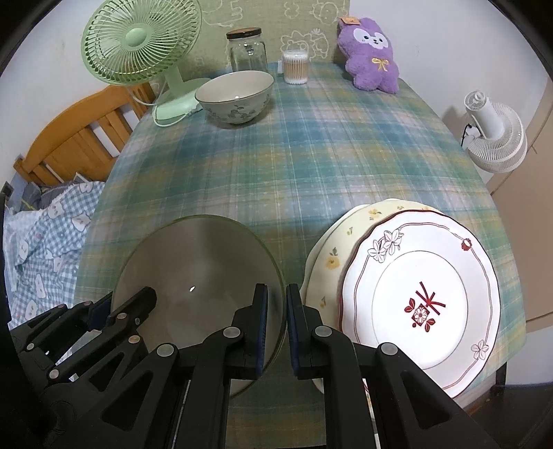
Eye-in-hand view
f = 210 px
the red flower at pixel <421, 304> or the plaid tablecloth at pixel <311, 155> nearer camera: the red flower
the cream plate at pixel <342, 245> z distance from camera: 17.1 centimeters
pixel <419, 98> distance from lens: 36.0 centimeters
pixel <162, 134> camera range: 33.5 centimeters
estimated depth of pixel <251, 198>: 24.9 centimeters
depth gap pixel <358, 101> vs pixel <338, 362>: 27.9 centimeters
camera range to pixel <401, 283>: 16.5 centimeters
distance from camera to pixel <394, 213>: 17.3 centimeters
